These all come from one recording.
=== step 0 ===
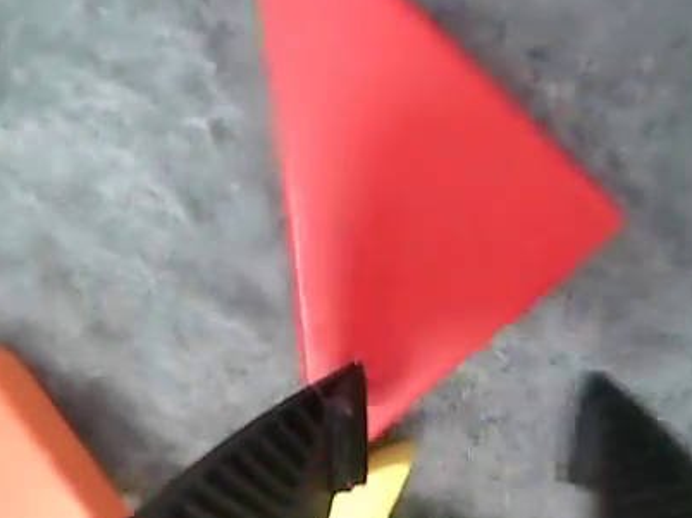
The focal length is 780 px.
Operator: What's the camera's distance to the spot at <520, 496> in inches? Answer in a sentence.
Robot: Looking through the camera, the spot at <520, 496> is about 5.5 in away.
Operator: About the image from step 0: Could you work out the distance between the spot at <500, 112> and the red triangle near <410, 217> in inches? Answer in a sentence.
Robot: The distance of the spot at <500, 112> from the red triangle near <410, 217> is about 0.8 in.
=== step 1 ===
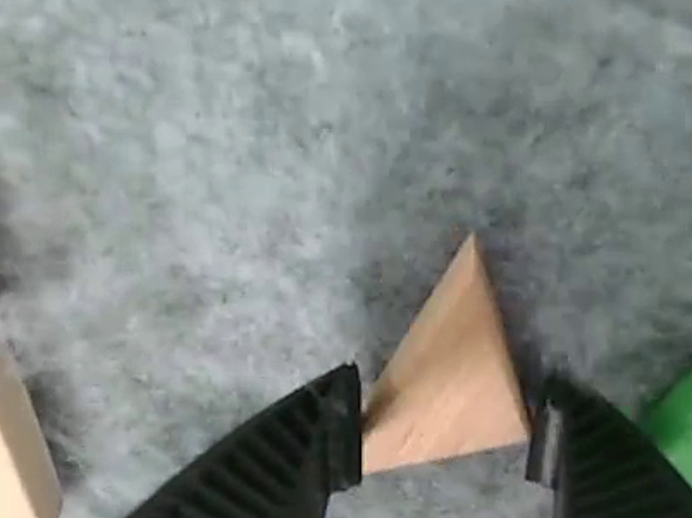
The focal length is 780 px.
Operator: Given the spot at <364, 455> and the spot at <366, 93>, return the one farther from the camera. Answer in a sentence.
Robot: Of the two, the spot at <364, 455> and the spot at <366, 93>, the farther is the spot at <364, 455>.
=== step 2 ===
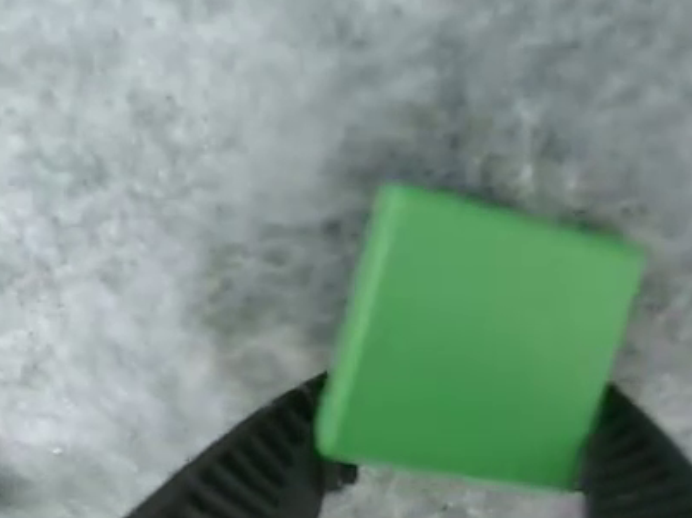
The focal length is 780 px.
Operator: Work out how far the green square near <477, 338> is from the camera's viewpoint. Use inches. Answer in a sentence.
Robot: The distance between the lens and the green square near <477, 338> is 3.8 in.
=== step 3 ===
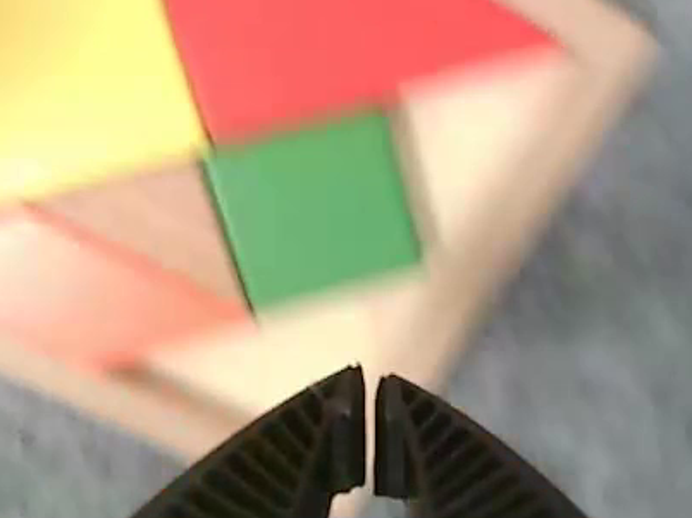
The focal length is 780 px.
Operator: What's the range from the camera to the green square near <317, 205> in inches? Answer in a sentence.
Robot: The range from the camera to the green square near <317, 205> is 6.0 in.
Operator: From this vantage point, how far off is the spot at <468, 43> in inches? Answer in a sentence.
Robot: In camera coordinates, the spot at <468, 43> has a depth of 5.7 in.
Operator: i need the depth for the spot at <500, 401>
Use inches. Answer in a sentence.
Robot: The camera is separated from the spot at <500, 401> by 6.7 in.
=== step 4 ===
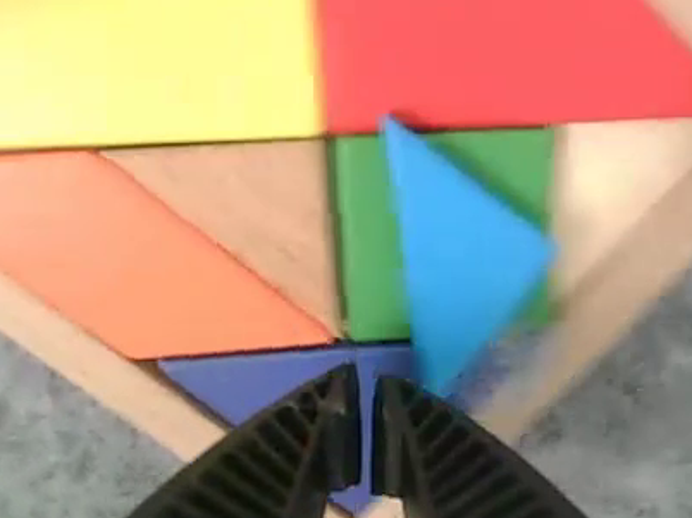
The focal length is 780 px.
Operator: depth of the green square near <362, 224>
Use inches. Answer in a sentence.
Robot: The z-distance from the camera to the green square near <362, 224> is 5.2 in.
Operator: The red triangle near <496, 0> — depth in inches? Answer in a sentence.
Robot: The red triangle near <496, 0> has a depth from the camera of 4.8 in.
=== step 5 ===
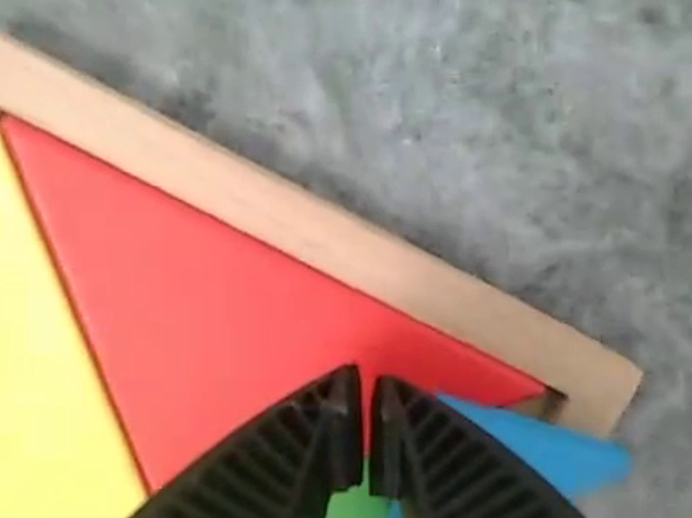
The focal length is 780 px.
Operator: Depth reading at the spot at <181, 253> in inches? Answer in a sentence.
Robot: Measured from the camera, the spot at <181, 253> is 5.1 in away.
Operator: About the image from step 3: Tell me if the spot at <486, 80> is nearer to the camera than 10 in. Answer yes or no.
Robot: yes
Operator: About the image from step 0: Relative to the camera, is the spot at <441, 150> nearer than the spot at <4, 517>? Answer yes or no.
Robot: yes
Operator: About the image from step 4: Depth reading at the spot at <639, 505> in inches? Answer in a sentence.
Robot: The range from the camera to the spot at <639, 505> is 6.2 in.
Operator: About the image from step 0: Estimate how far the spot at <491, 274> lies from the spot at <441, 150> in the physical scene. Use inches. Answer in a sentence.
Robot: The spot at <491, 274> lies at a distance from the spot at <441, 150> of about 0.8 in.
